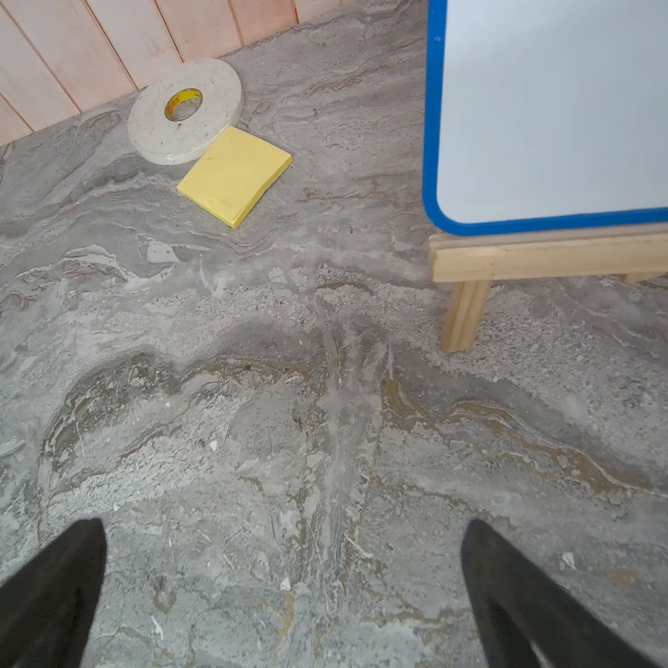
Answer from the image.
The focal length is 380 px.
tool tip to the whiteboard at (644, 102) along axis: 8.9 cm
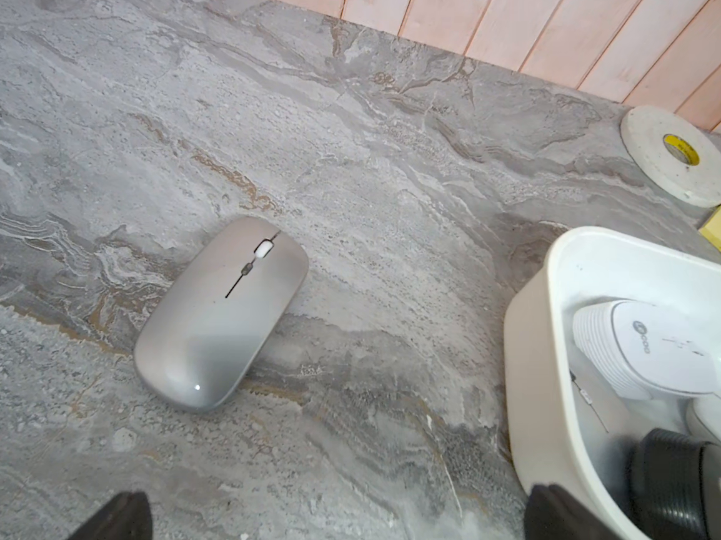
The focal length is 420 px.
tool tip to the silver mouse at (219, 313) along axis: 11.5 cm
